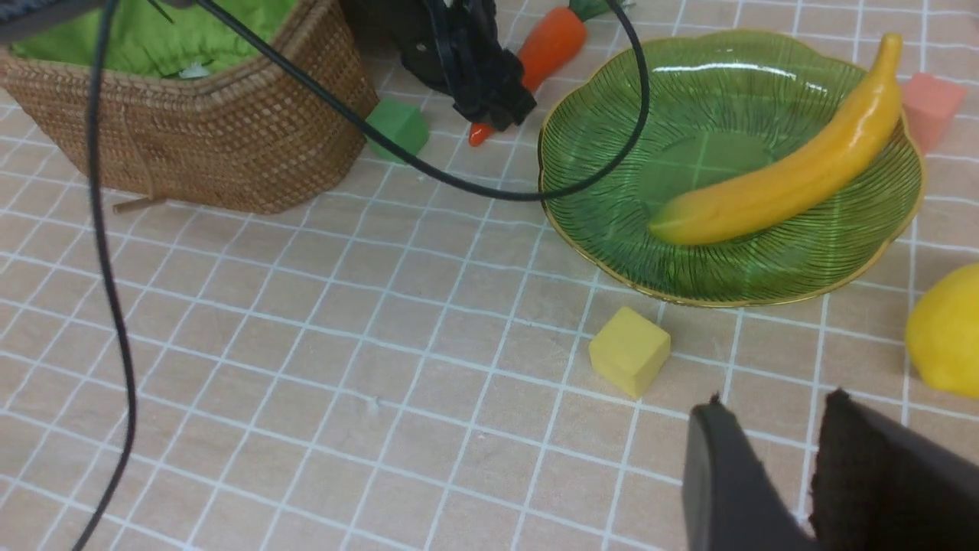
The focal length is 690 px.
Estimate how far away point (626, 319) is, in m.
0.42
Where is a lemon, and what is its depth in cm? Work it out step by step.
Location: (948, 336)
Opposite edges: (941, 279), (941, 390)
Apparent span = 390 - 279 = 111 px
Actual span ≈ 6.0 cm
Distance = focal length × actual span / apparent span = 690 × 6.0 / 111 = 37.3 cm
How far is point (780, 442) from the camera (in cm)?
39.7
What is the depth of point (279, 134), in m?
0.51
